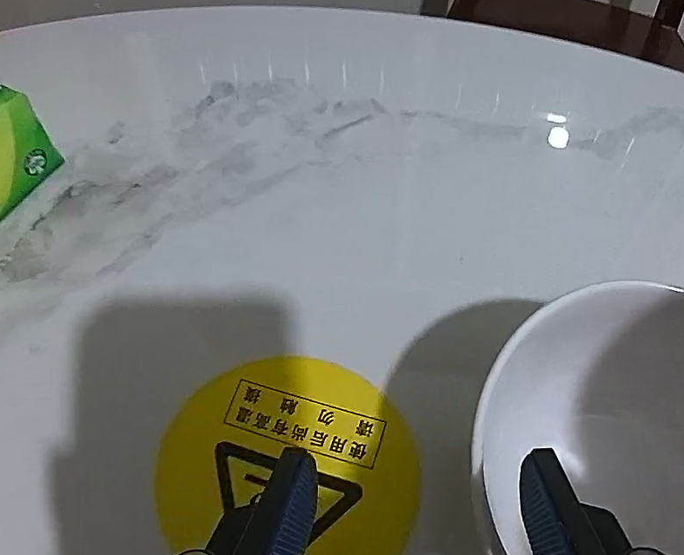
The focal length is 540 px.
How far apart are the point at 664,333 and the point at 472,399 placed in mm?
76

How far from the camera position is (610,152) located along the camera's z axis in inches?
10.62

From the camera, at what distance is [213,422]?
195 mm

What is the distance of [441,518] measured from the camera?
0.17 metres

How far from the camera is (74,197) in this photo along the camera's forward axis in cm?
27.0

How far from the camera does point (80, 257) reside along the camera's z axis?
0.24 metres

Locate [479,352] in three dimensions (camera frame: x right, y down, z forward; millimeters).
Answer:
(54, 29, 205)

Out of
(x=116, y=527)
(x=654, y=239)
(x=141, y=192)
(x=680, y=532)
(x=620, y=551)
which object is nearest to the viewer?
(x=620, y=551)

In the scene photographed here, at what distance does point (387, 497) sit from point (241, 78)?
261 millimetres

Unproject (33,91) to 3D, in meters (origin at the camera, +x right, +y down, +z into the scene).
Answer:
(-0.239, -0.144, 0.343)

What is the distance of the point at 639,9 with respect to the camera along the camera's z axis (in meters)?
0.78

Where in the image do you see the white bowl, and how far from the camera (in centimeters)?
(647, 430), 16.6 centimeters

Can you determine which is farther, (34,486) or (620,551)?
(34,486)

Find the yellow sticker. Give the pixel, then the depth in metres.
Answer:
[373,516], 0.171 metres

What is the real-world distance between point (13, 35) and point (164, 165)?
321 mm

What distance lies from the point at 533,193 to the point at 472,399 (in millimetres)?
116

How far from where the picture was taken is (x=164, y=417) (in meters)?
0.20

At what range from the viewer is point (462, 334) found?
210 millimetres

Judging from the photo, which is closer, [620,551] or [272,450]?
[620,551]
